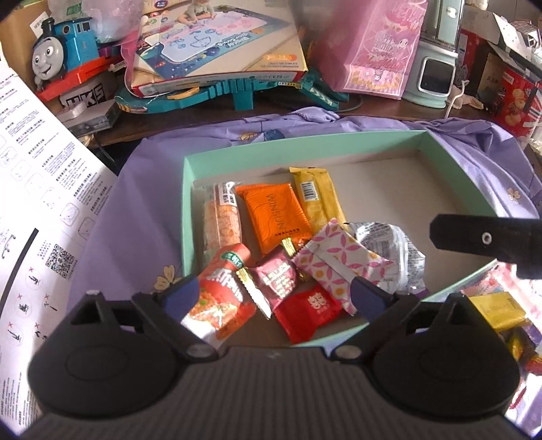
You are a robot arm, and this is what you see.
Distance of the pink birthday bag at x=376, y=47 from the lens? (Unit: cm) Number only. 38.2
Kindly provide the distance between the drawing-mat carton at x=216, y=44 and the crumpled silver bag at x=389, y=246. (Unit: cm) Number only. 42.7
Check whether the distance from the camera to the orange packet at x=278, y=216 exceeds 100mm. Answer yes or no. Yes
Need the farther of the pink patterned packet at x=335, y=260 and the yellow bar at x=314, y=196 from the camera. yellow bar
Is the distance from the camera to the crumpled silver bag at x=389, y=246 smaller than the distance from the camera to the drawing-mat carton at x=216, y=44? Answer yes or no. Yes
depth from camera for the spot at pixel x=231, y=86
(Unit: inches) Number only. 16.3
